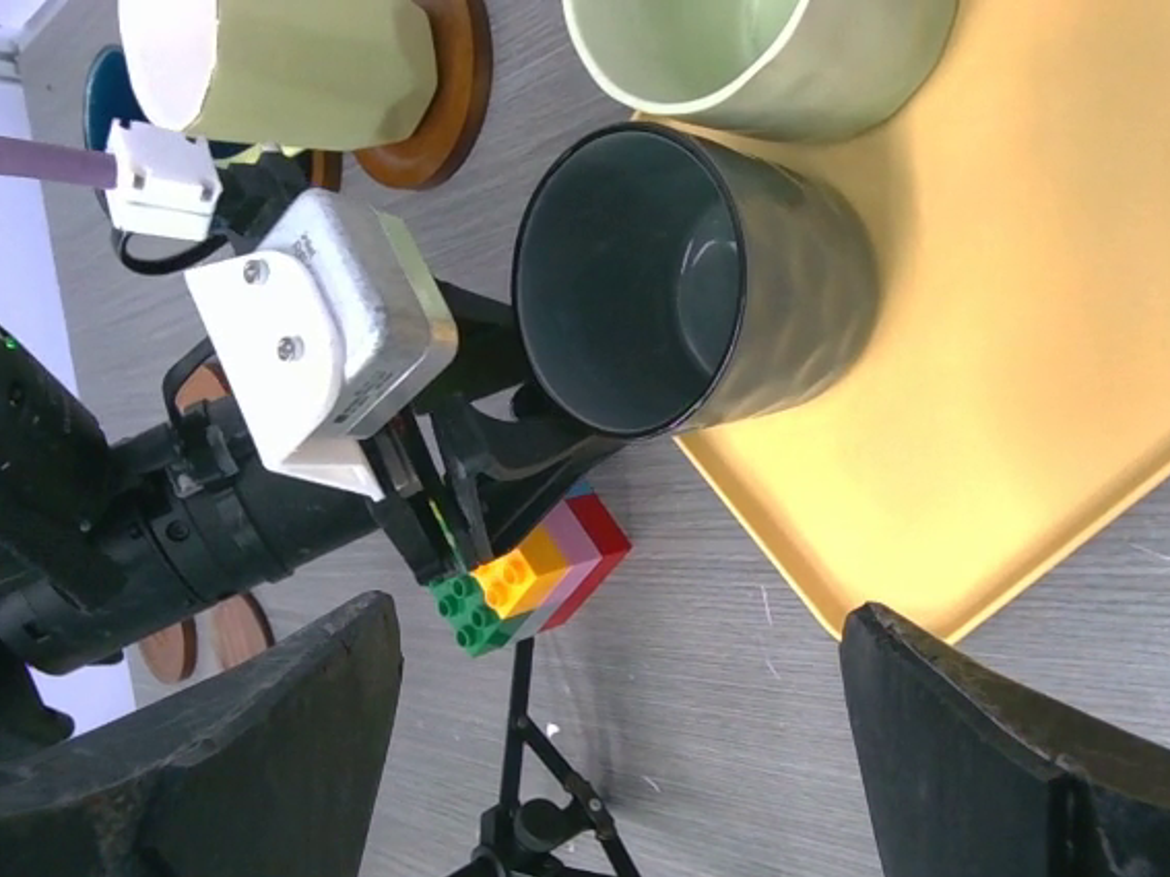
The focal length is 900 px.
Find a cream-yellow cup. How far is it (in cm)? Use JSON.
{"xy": [304, 73], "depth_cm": 35.4}
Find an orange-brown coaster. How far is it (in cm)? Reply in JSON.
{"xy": [413, 164], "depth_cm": 43.0}
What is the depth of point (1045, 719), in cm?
9.1
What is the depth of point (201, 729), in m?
0.09
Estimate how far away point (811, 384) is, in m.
0.29
